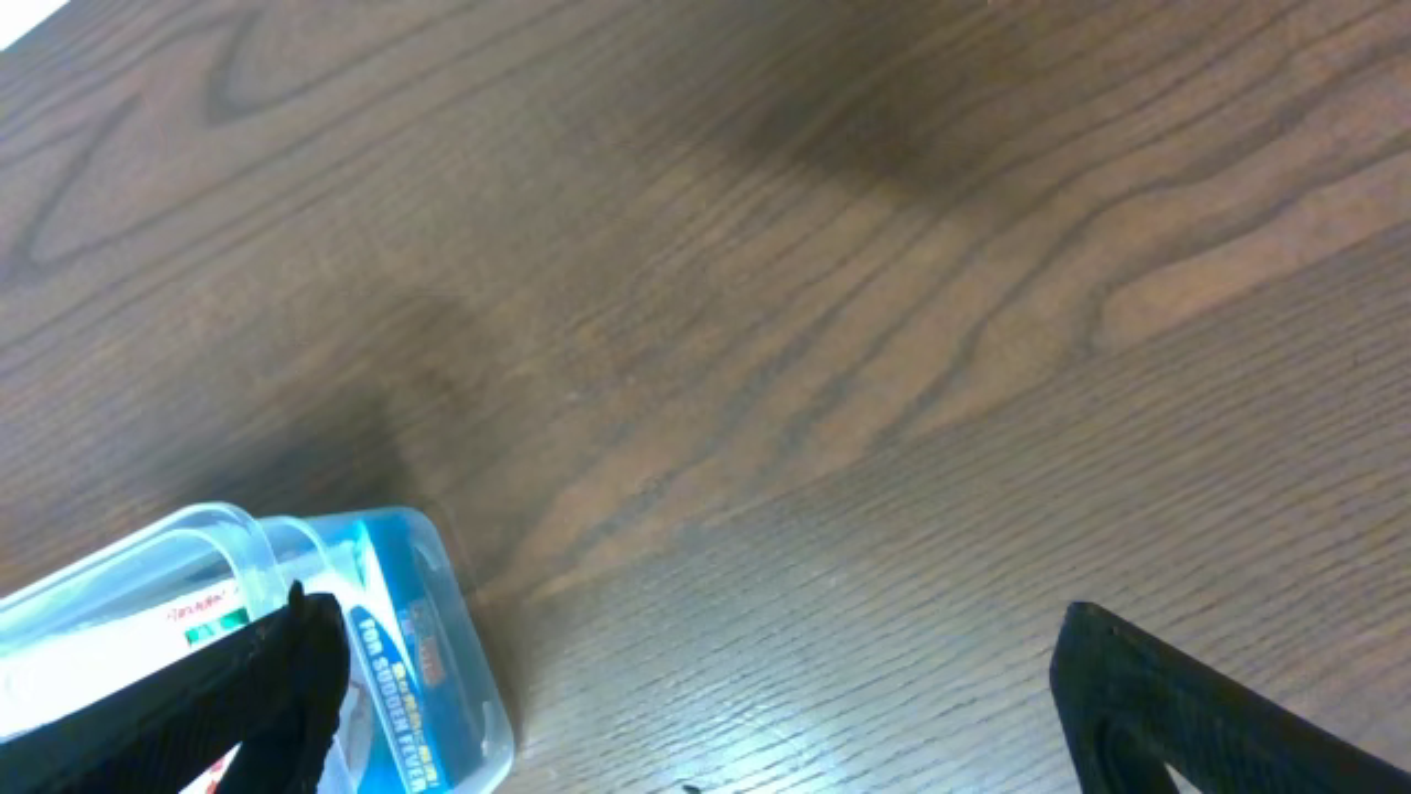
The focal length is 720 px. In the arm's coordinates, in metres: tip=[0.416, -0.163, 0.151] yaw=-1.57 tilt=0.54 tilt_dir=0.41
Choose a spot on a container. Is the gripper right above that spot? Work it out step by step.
Container: at (192, 576)
Where the gripper would land: (808, 521)
Gap right in the image ≈ -0.178 m
Gap up in the image ≈ -0.014 m
Image right, in the arm's axes = (cos(yaw), sin(yaw)) = (cos(-1.57), sin(-1.57)) = (0.001, -1.000)
Image up, in the arm's axes = (-sin(yaw), cos(yaw)) = (1.000, 0.001)
Move = gap right × image right + gap up × image up = -0.178 × (0.001, -1.000) + (-0.014) × (1.000, 0.001) = (-0.014, 0.178) m
Target = tip + move = (0.416, -0.163) + (-0.014, 0.178) = (0.402, 0.015) m
Distance to move = √((-0.014)² + 0.178²) = 0.179 m
Lined up (within 0.02 m)? 0.179 ≥ 0.02, so no
